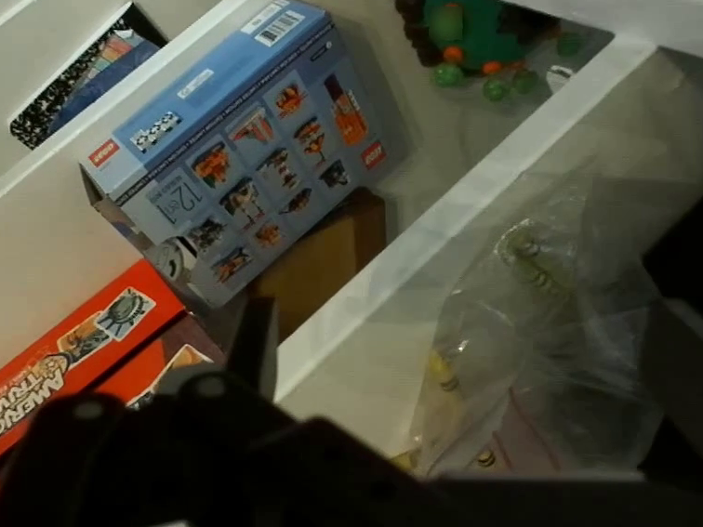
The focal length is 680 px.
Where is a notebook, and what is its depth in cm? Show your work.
Position in the image: (69, 86)
Edge pixels: (18, 141), (149, 21)
Size in pixels = √((149 − 18)² + (141 − 21)²) = 178 px
Real size ≈ 18.6 cm
Depth = focal length × real size ÷ size in pixels = 680 × 18.6 ÷ 178 = 71.1 cm
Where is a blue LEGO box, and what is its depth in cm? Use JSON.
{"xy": [259, 161], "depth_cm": 47.7}
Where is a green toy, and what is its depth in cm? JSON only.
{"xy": [473, 25], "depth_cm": 54.5}
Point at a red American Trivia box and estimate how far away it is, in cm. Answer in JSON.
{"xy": [19, 384], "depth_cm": 48.8}
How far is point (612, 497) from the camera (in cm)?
9.2
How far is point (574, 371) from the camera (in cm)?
27.6
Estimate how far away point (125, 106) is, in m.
0.466
